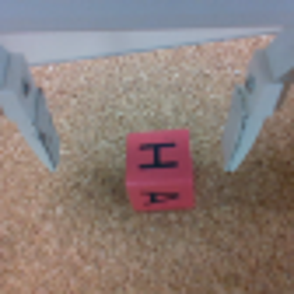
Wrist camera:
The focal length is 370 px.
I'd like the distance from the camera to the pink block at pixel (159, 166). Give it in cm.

19.4

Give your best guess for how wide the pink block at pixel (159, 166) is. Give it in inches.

1.3

